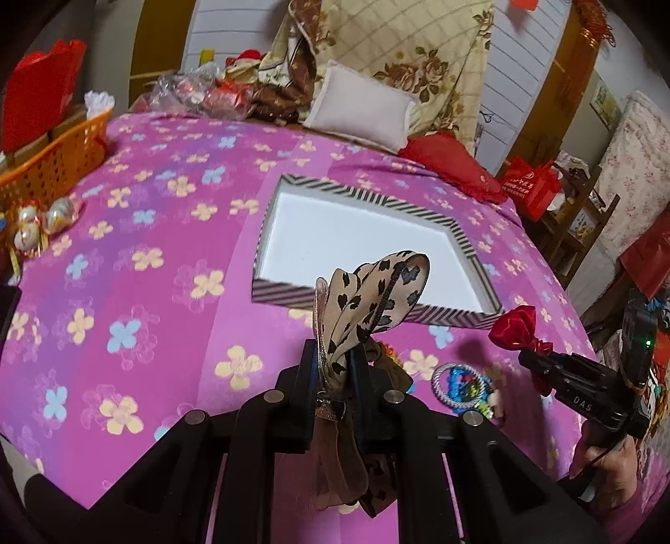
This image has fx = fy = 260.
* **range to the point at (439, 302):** 0.33 m
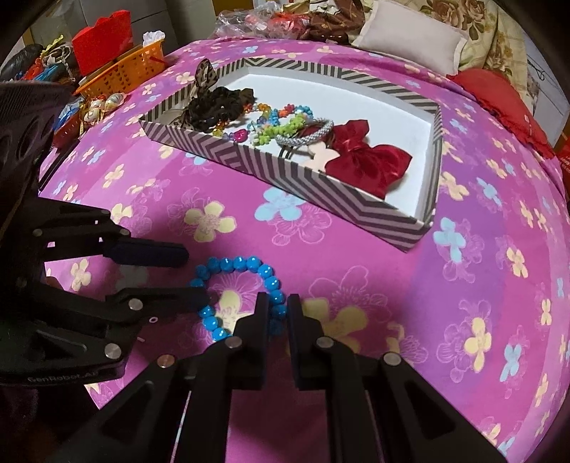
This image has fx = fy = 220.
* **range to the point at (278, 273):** 0.14 m
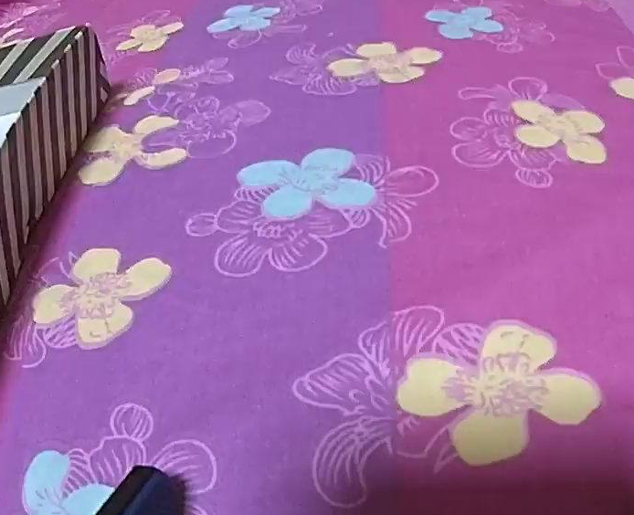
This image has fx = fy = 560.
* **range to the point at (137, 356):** 0.14 m
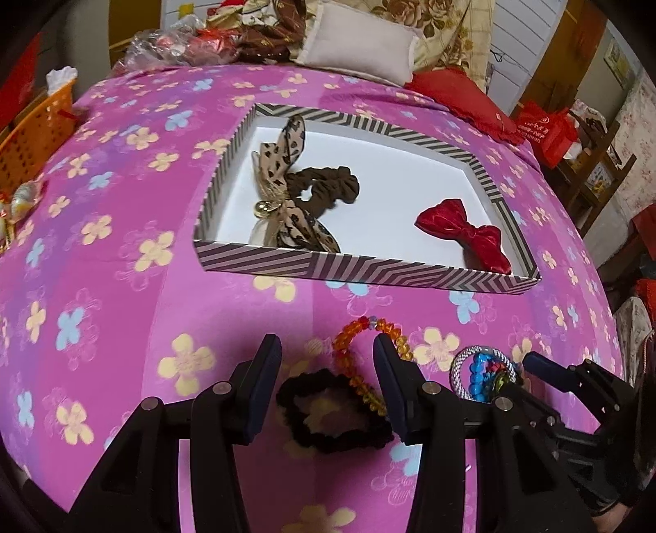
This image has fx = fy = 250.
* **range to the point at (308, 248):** 0.18 m
